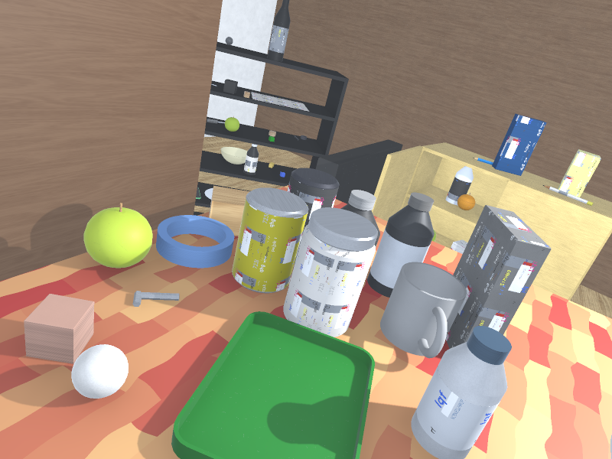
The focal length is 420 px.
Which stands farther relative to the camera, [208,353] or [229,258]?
[229,258]

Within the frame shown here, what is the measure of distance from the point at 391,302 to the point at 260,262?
157 mm

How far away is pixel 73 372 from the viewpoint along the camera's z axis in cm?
31.1

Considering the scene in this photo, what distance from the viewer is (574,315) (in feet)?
2.117

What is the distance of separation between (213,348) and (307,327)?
100mm

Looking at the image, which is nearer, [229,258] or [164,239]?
[164,239]

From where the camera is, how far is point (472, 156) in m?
1.561

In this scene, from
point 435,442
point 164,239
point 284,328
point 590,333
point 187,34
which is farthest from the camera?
point 187,34

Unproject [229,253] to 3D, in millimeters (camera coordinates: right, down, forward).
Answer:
(-100, 32, 550)

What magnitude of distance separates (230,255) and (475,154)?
1.328 m

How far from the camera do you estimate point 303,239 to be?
429mm

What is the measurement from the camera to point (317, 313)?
0.433 metres

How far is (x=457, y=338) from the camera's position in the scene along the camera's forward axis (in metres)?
0.477

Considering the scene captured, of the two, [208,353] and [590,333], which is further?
[590,333]

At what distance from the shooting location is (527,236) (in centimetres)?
42.2

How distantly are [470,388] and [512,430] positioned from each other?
0.424 ft

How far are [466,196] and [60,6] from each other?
133.4cm

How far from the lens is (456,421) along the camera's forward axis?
33.4cm

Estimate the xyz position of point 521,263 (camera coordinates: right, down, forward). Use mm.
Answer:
(214, 34, 415)

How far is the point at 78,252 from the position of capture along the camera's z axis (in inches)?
32.59

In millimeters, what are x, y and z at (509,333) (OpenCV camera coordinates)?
(269, 138, 555)

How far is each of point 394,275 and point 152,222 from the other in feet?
2.095

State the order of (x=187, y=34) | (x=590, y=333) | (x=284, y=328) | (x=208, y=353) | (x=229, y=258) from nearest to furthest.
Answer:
(x=208, y=353)
(x=284, y=328)
(x=229, y=258)
(x=590, y=333)
(x=187, y=34)
